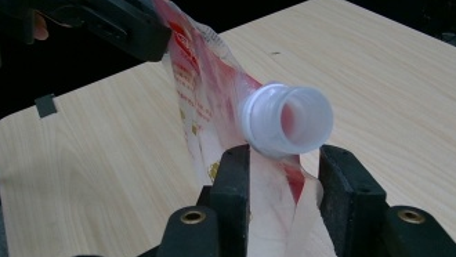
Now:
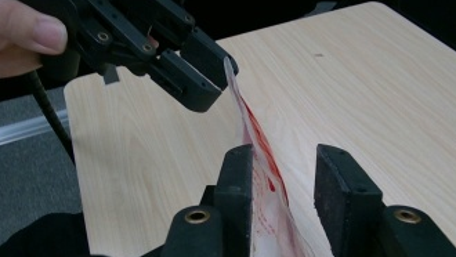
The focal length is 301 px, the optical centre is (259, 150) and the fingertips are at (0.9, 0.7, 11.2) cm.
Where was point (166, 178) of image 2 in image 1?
[114, 212]
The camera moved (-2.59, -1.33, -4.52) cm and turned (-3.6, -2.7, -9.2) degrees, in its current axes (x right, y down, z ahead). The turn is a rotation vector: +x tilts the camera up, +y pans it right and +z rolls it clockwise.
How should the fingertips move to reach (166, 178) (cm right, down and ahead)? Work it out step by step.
In image 1: (114, 212)
Lens distortion: small
With the camera's turn undone = (114, 212) rotated by (3.6, 2.7, 9.2) degrees = (126, 169)
Disparity in x = 126 - 166 = -40 px
Pixels from centre = 126 - 259 = -133 px
Depth = (focal length * move right - pixels from centre * move ahead) / disparity = (301 * (-2.59) - (-133) * (-4.52)) / (-40) = (-779.59 - 601.16) / (-40) = -1380.75 / (-40) = 34.5 cm
Right of the camera = (x - centre x) * depth / focal length = (166 - 259) * 34.5 / 301 = -10.7 cm
Down from the camera = (y - centre y) * depth / focal length = (178 - 150) * 34.5 / 301 = 3.2 cm
From the fingertips = (right, down, depth) - fingertips = (-10.7, 3.2, 34.5) - (0.9, 0.7, 11.2) = (-11.6, 2.5, 23.3) cm
Between the fingers? no
